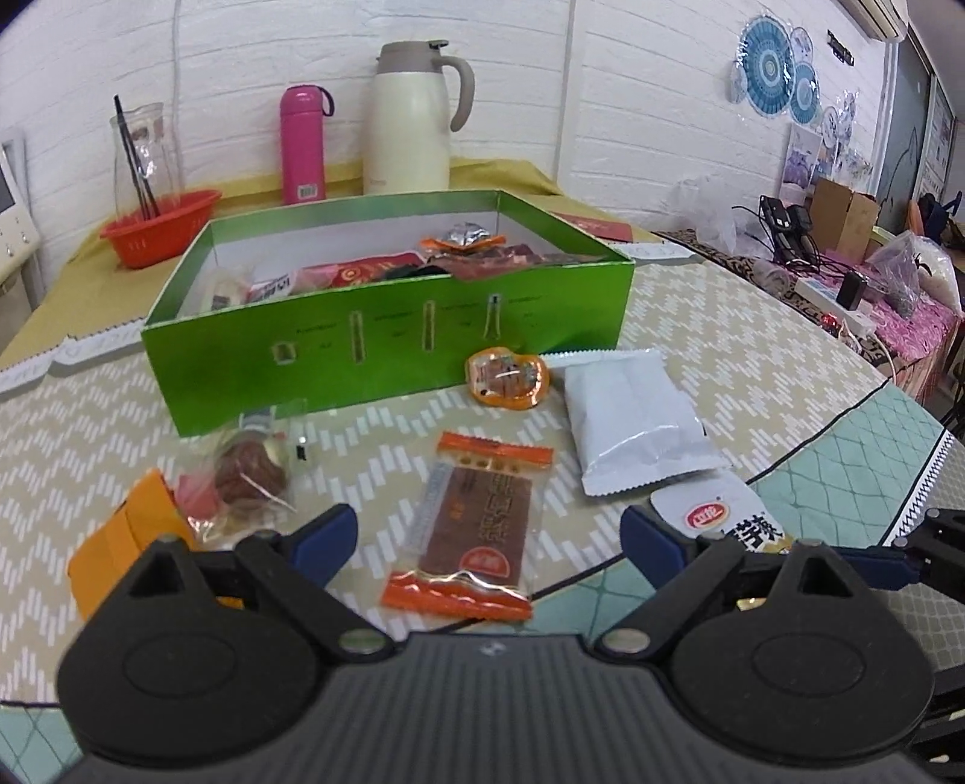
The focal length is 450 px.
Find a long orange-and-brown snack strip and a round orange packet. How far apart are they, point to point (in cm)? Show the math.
Long orange-and-brown snack strip: at (477, 519), depth ≈ 18.4 cm
Round orange packet: at (507, 377), depth ≈ 24.6 cm
Gap in the image plane ≈ 6.4 cm
Depth gap = 24.6 - 18.4 = 6.2 cm
Straight-line distance = √(gap in the image plane² + depth gap²) = √(6.4² + 6.2²) = 8.9 cm
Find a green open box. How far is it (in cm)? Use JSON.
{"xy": [386, 338], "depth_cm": 22.2}
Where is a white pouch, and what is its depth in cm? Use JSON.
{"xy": [640, 417], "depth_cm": 21.1}
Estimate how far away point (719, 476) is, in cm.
21.5
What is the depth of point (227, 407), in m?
0.204
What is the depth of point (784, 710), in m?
0.037
